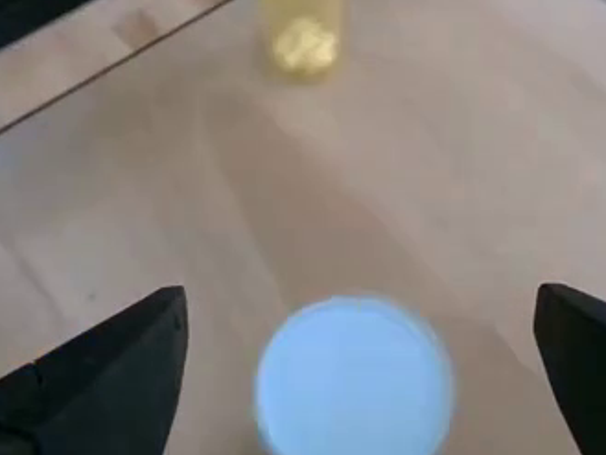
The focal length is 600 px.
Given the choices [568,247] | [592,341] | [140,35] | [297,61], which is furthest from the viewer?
[140,35]

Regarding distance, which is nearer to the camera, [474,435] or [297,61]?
[474,435]

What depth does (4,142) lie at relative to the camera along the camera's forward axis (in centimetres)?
17.4

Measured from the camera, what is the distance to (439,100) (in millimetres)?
177

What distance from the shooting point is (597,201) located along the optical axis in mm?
161

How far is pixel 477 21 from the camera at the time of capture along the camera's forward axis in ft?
0.629

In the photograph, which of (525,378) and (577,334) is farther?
(525,378)

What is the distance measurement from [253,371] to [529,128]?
0.104m

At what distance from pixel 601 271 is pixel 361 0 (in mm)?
113

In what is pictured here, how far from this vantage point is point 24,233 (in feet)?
0.530

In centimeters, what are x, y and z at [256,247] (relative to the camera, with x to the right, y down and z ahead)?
(-1.2, 0.5, 15.7)

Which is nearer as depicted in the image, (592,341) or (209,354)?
(592,341)

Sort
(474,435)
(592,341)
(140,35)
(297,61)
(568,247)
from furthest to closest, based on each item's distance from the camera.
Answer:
(140,35), (297,61), (568,247), (474,435), (592,341)

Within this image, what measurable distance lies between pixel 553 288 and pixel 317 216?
7.2 cm

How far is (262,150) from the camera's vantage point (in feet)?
0.560

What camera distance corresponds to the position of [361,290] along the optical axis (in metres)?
0.151

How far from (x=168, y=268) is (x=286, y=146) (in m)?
0.048

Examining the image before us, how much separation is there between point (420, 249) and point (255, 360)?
0.166ft

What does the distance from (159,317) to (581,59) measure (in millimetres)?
158

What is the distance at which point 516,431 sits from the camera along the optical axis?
5.30 inches

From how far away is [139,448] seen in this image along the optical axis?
0.084 metres

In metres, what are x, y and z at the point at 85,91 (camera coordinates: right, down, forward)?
(-0.066, -0.042, 0.182)

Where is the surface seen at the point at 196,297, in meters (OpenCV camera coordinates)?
(-0.027, 0.017, 0.152)
